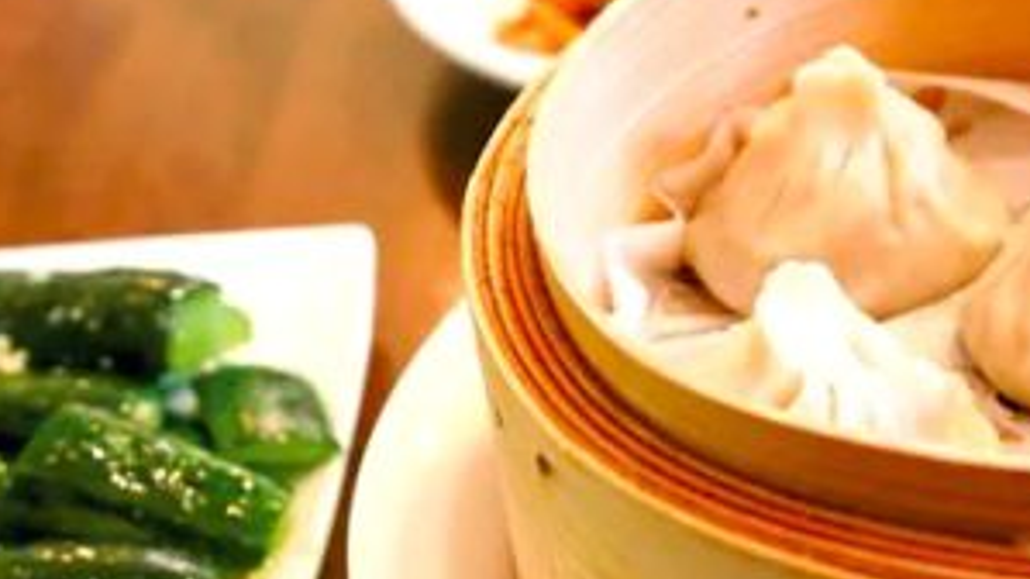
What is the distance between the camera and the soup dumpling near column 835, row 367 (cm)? 52 cm.
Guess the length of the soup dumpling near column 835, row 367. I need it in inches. 2 in.
